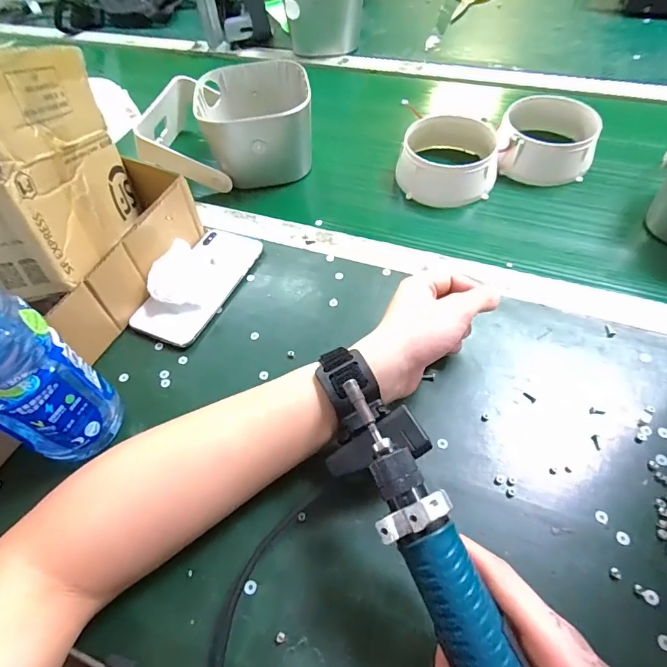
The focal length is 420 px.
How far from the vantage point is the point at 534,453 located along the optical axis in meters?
0.34

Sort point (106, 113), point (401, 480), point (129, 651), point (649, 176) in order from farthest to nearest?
point (106, 113) > point (649, 176) > point (129, 651) > point (401, 480)

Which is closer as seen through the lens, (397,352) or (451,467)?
(397,352)

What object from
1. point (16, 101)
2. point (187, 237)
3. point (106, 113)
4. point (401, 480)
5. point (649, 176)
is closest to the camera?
point (401, 480)

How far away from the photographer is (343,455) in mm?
291

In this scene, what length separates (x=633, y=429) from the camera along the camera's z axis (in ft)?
1.13

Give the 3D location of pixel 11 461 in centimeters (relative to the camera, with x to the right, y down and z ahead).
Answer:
(-27.4, 10.9, 35.7)

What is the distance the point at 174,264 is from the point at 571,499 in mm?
420

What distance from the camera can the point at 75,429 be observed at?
32.2 cm

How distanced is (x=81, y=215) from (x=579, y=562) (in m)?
0.50

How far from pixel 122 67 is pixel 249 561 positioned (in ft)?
4.00

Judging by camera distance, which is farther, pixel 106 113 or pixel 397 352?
pixel 106 113

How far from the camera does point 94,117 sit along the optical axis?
433mm

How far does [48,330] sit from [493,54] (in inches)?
31.86

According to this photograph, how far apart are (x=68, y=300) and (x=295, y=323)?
201 millimetres

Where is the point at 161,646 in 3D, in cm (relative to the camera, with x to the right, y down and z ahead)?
(-11.4, 20.7, 27.8)

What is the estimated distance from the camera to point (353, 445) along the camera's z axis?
0.29m

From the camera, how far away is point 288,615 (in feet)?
0.94

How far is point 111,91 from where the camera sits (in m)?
0.65

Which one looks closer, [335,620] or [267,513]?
[335,620]

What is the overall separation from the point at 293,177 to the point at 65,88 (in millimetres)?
270

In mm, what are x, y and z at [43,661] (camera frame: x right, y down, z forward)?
(-146, 165, 212)

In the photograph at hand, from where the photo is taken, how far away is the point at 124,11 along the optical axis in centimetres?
92.5
